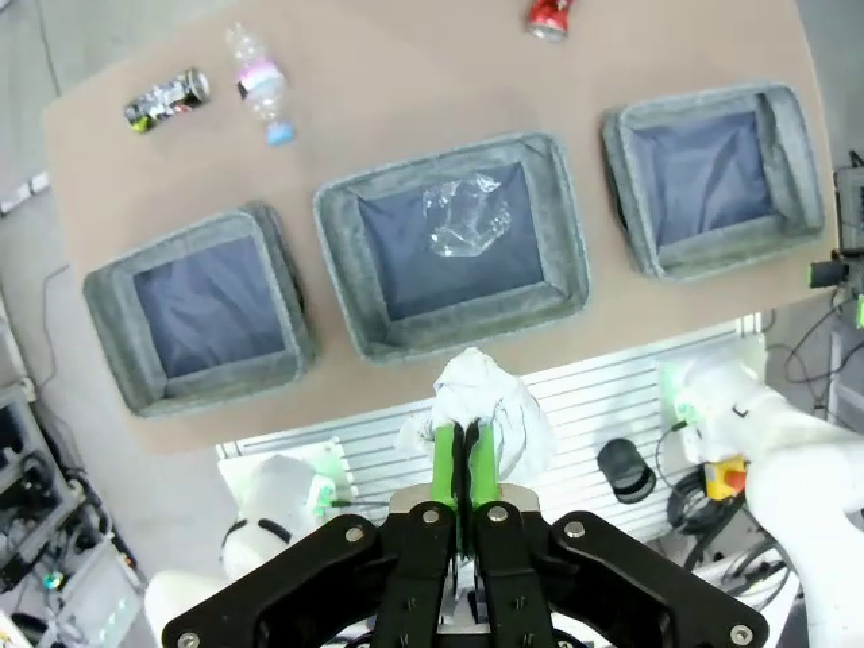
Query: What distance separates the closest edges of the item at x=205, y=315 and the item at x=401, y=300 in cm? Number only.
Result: 5
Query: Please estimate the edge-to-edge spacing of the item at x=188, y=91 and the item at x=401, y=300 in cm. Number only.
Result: 21
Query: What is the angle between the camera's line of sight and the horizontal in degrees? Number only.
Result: 74
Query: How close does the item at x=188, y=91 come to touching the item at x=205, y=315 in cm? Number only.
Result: 14
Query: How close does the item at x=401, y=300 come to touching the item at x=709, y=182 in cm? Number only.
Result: 6
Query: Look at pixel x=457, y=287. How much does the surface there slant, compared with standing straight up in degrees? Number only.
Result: 88
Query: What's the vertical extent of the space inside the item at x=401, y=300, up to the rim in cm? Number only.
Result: 7
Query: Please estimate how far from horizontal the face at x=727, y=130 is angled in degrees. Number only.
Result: 2
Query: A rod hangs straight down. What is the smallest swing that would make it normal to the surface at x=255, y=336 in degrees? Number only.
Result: 1
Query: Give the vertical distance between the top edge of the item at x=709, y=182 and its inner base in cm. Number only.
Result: 7
